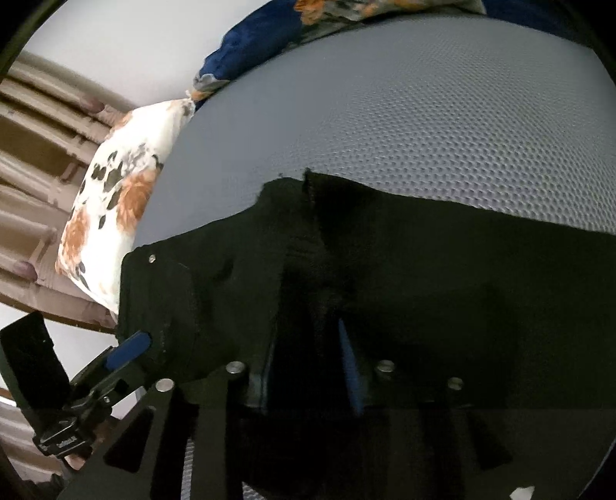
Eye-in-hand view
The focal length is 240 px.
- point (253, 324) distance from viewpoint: 167 millimeters
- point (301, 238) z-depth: 157 millimeters
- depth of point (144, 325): 232 millimeters
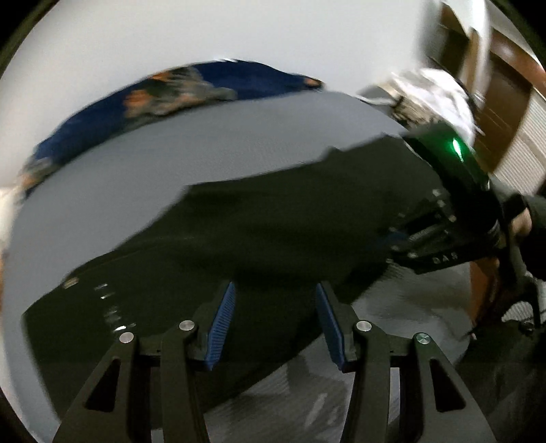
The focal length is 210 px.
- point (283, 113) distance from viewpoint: 463 millimeters
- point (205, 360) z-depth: 62 millimeters
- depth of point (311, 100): 559 millimeters
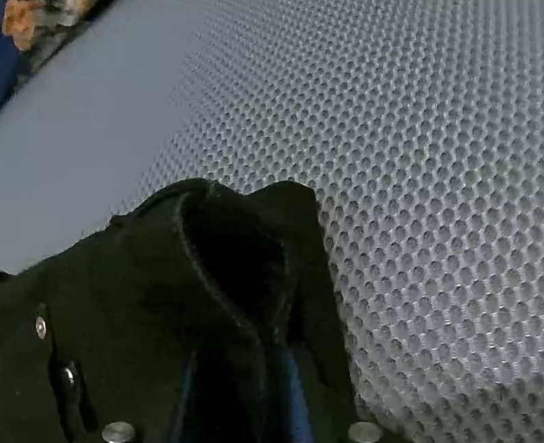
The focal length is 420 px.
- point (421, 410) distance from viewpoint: 116 millimeters
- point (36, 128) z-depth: 382 millimeters
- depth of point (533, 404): 98 millimeters
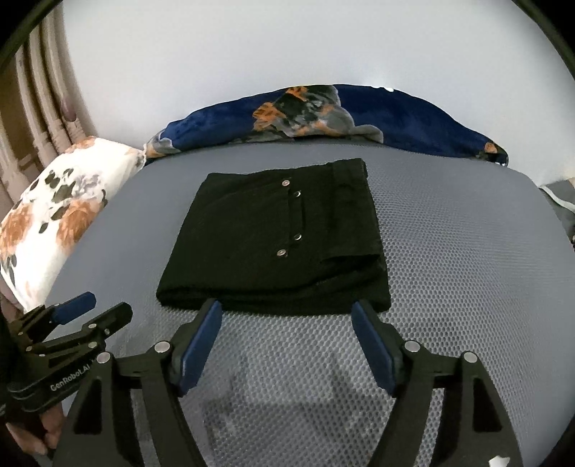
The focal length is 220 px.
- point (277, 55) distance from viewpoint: 389 millimeters
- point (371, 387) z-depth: 153 millimeters
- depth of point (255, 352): 192 millimeters
